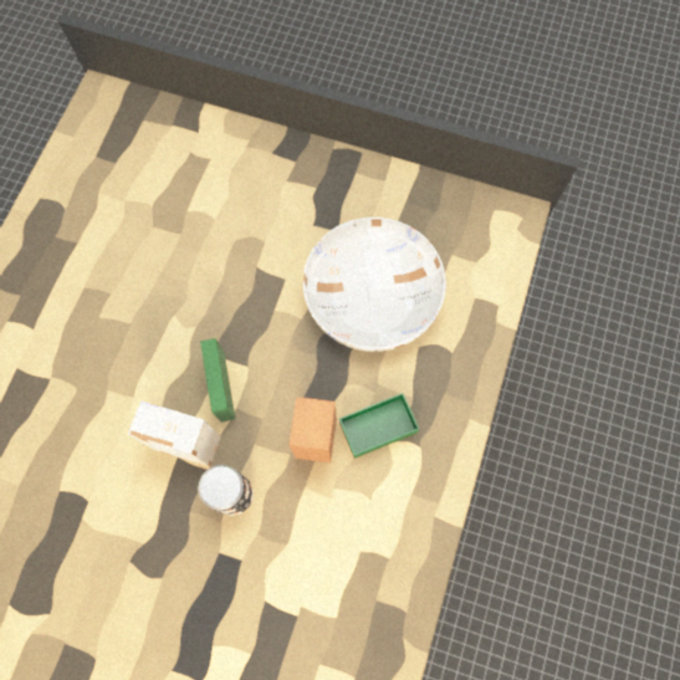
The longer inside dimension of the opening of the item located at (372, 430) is 11.1 centimeters.
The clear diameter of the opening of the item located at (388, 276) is 23.9 centimeters.
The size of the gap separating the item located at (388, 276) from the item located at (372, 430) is 7.5 centimeters.
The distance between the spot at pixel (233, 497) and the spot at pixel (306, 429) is 14.5 centimeters.
